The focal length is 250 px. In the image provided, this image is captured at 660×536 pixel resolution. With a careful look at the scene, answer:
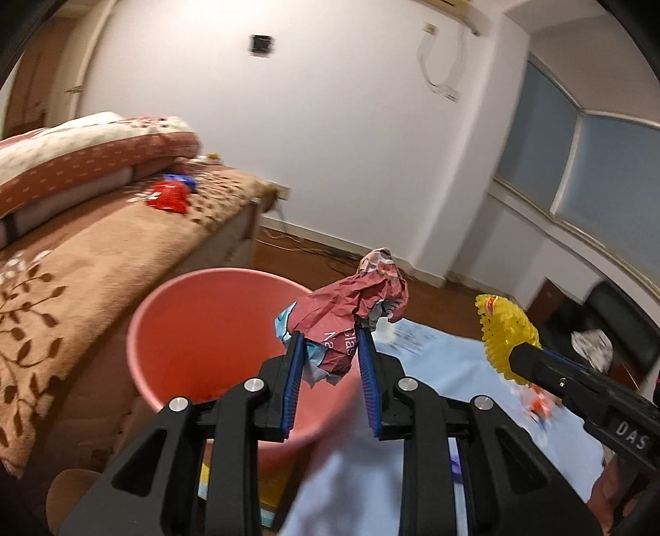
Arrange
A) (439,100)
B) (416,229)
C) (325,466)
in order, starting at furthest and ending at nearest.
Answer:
1. (416,229)
2. (439,100)
3. (325,466)

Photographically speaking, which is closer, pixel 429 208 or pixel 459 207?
pixel 459 207

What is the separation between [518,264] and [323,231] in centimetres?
182.4

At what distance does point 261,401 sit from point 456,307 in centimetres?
182.1

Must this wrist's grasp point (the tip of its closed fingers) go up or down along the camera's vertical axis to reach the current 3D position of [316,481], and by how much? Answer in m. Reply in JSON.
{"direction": "down", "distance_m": 0.133}

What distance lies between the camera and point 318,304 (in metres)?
0.124

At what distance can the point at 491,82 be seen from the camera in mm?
1047

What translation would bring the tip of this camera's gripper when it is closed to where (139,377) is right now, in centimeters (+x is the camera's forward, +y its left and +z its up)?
(0.5, 14.1, -4.3)

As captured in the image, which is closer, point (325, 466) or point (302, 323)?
point (302, 323)

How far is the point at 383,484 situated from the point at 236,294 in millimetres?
265

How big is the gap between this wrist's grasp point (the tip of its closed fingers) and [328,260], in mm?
1466

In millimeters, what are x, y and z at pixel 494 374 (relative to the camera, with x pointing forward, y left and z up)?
(317, -260, -164)

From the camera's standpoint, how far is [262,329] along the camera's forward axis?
32.1cm

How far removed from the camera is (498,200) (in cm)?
163.7

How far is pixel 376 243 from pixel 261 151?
3.328ft

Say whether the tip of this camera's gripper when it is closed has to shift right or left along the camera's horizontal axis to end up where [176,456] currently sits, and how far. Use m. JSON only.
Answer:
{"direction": "left", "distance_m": 0.041}

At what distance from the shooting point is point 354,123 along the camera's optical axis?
1.392 meters

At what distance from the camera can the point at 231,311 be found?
30.5cm

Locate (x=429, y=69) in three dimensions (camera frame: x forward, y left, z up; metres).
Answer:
(1.160, -0.641, 1.314)

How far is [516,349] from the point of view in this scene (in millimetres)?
108

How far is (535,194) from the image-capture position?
62.27 inches

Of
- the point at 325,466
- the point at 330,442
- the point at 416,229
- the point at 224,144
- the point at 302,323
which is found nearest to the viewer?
the point at 302,323

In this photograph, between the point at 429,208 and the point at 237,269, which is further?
the point at 429,208

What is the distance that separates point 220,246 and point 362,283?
1.816 feet

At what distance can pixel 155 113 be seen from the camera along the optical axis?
4.222 feet

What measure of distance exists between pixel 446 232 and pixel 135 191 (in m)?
1.695

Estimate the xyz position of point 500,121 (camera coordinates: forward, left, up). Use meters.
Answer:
(1.178, -1.121, 0.993)
